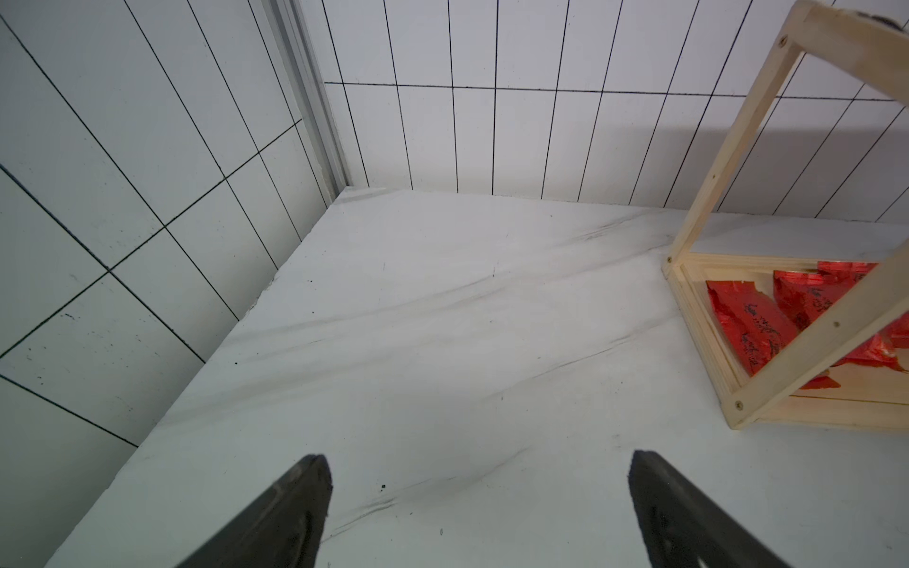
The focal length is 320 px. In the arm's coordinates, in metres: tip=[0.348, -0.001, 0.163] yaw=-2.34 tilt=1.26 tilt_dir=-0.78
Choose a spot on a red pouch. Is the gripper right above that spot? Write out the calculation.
Red pouch: at (759, 330)
Going straight down, the gripper lands at: (467, 552)
Error right in the image ≈ 0.233 m
Error up in the image ≈ 0.126 m
Image right, in the arm's axes = (cos(yaw), sin(yaw)) = (cos(-2.34), sin(-2.34)) = (-0.696, -0.718)
Image up, in the arm's axes = (-sin(yaw), cos(yaw)) = (0.718, -0.696)
Move = error right · image right + error up · image up = 0.233 · (-0.696, -0.718) + 0.126 · (0.718, -0.696) = (-0.072, -0.255) m
Goal = tip + move = (0.348, -0.001) + (-0.072, -0.255) = (0.276, -0.256) m
Length of the move = √((-0.072)² + (-0.255)²) = 0.265 m
Lined up (within 0.02 m)? 0.265 ≥ 0.02, so no
